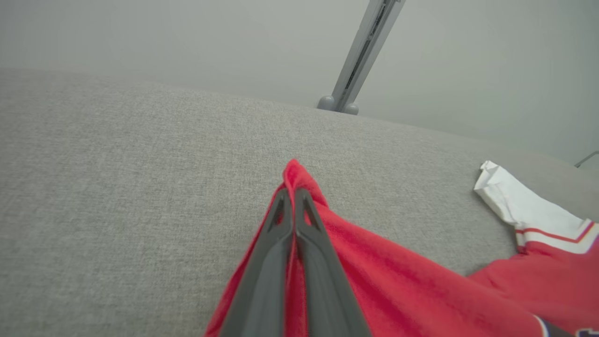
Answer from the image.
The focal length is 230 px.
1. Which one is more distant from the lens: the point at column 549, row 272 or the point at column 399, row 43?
The more distant is the point at column 399, row 43.
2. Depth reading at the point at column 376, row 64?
Around 53.7 cm.
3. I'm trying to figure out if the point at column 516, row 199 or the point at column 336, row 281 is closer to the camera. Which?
The point at column 336, row 281 is in front.
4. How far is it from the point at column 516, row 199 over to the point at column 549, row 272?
About 8.4 cm.
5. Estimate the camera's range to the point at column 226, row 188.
About 15.8 cm from the camera.
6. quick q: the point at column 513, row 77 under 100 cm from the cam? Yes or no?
Yes.
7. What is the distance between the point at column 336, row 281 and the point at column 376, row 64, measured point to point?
Around 58.6 cm.
